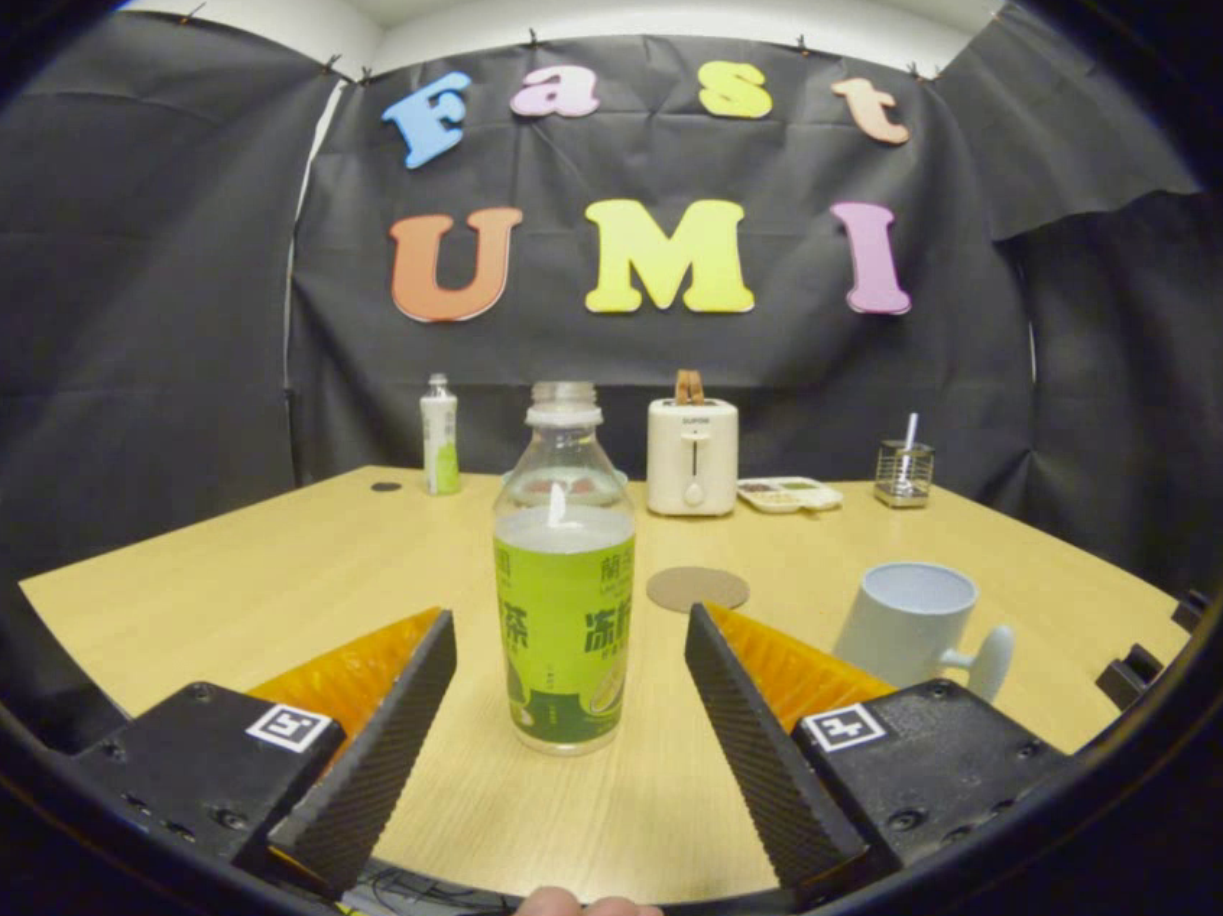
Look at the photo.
Operator: If a tracker's offset is estimated x minus true x (rightward positive), and it put the estimate on the cup when the truth was the bottle at (561,506), is the offset positive or negative?
Robot: Positive.
Operator: A person stands across from the camera looking straight at it. To that person, is the bottle at (561,506) on the left or right side of the cup?
Robot: Right.
